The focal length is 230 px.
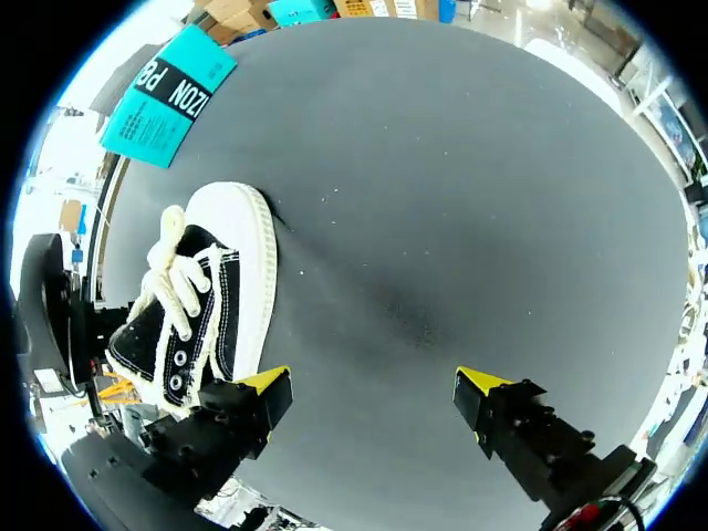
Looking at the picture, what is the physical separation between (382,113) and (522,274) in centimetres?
17.8

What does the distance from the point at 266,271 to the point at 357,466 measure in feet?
0.65

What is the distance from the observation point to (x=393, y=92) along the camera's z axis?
165 millimetres

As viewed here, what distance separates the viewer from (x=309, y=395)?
0.585ft

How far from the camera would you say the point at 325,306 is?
0.17m

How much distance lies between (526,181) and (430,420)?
0.685 feet

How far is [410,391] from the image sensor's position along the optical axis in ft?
0.53

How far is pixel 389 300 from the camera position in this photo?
0.544 ft

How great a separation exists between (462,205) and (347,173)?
93 mm

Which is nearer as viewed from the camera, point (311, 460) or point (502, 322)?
point (502, 322)

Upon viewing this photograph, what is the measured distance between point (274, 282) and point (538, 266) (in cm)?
21.1

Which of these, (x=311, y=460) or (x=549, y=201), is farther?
(x=311, y=460)

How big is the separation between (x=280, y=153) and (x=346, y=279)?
0.454 ft

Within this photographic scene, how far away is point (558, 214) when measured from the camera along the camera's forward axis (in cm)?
13.9

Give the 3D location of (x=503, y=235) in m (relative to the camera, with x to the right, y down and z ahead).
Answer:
(0.100, -0.034, 0.150)

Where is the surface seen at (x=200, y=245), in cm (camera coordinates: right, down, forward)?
(-12.0, -2.6, 13.4)

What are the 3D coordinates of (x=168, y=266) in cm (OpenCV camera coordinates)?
(-13.7, -1.1, 11.6)

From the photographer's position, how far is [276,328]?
184 millimetres

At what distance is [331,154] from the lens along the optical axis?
0.574 ft

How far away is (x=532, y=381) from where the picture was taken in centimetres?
14.4
